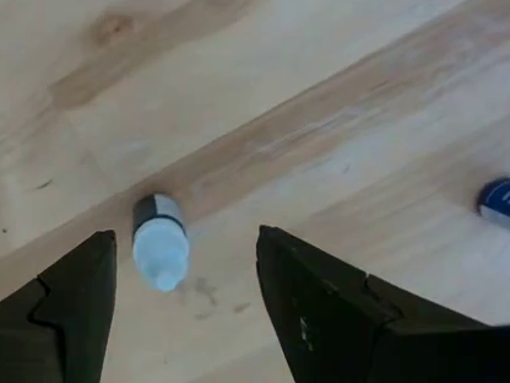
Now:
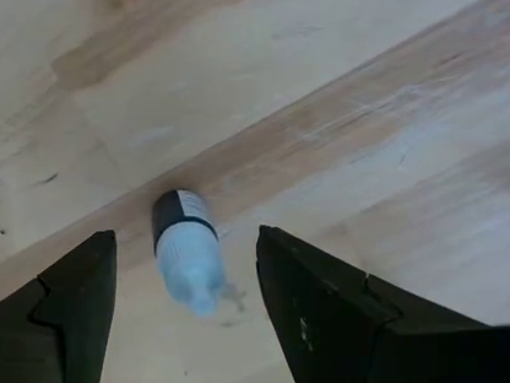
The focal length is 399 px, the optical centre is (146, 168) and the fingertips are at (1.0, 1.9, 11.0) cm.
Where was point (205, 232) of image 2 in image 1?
[176, 229]
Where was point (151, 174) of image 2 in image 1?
[132, 181]
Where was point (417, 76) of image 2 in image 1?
[354, 99]
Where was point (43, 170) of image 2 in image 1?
[39, 176]
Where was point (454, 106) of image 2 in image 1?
[387, 123]
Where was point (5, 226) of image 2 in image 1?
[6, 225]
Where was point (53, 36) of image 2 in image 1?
[49, 65]
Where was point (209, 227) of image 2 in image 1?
[179, 225]
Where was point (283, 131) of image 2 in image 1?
[243, 145]
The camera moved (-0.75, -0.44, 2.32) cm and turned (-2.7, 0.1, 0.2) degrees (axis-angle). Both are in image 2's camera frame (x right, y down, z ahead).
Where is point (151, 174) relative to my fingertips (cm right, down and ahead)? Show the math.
Same point in image 1: (132, 181)
Lens distortion: small
Without the rotation = (132, 181) rotated by (2.7, -0.1, -0.2) degrees = (131, 162)
Disparity in x = 131 - 151 = -20 px
Pixels from centre = 131 - 146 = -15 px
Depth = (focal length × move right - pixels from centre × move ahead) / disparity = (399 × (-0.75) - (-15) × 2.32) / (-20) = (-299.25 - (-34.8)) / (-20) = -264.45 / (-20) = 13.2 cm
Right of the camera = (x - centre x) × depth / focal length = (151 - 146) × 13.2 / 399 = 0.2 cm
Down from the camera = (y - centre y) × depth / focal length = (174 - 168) × 13.2 / 399 = 0.2 cm
Offset = (right, down, depth) - fingertips = (0.2, 0.2, 13.2) - (1.0, 1.9, 11.0) = (-0.8, -1.7, 2.2) cm
Between the fingers? no
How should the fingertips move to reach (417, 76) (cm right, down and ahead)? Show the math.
Same point in image 1: (354, 99)
Lens distortion: small
Without the rotation = (354, 99) rotated by (2.7, -0.1, -0.2) degrees = (355, 79)
Disparity in x = 355 - 417 = -62 px
Pixels from centre = 355 - 146 = 209 px
Depth = (focal length × move right - pixels from centre × move ahead) / disparity = (399 × (-0.75) - 209 × 2.32) / (-62) = (-299.25 - 484.88) / (-62) = -784.13 / (-62) = 12.6 cm
Right of the camera = (x - centre x) × depth / focal length = (417 - 146) × 12.6 / 399 = 8.6 cm
Down from the camera = (y - centre y) × depth / focal length = (76 - 168) × 12.6 / 399 = -2.9 cm
Offset = (right, down, depth) - fingertips = (8.6, -2.9, 12.6) - (1.0, 1.9, 11.0) = (7.6, -4.8, 1.6) cm
Between the fingers? no
